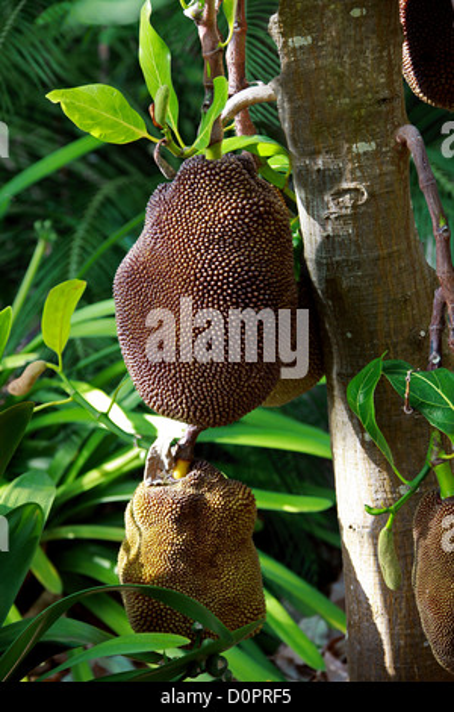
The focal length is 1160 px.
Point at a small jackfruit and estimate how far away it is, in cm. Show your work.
Position in the image: (205, 282)
Opposite edges: (183, 421), (226, 155)
Size in pixels = √((226 − 183)² + (421 − 155)²) = 269 px
True size ≈ 33.2 cm
Depth = focal length × true size / size in pixels = 1160 × 33.2 / 269 = 143.2 cm
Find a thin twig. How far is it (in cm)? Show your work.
Position in the image: (247, 100)
Opposite edges: (221, 115), (271, 87)
Size in pixels = √((271 − 221)² + (115 − 87)²) = 57 px
True size ≈ 7.4 cm
Depth = focal length × true size / size in pixels = 1160 × 7.4 / 57 = 150.6 cm
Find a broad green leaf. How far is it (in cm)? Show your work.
Position in the image: (186, 659)
Opposite edges: (103, 680), (256, 624)
Size in pixels = √((256 − 103)² + (680 − 624)²) = 163 px
True size ≈ 21.5 cm
Depth = focal length × true size / size in pixels = 1160 × 21.5 / 163 = 153.0 cm
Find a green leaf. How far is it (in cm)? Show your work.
Position in the image: (123, 649)
Opposite edges: (38, 679), (188, 638)
Size in pixels = √((188 − 38)² + (679 − 638)²) = 156 px
True size ≈ 21.0 cm
Depth = focal length × true size / size in pixels = 1160 × 21.0 / 156 = 156.2 cm
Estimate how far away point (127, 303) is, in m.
1.478
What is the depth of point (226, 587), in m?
1.559
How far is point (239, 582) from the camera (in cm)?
156.7
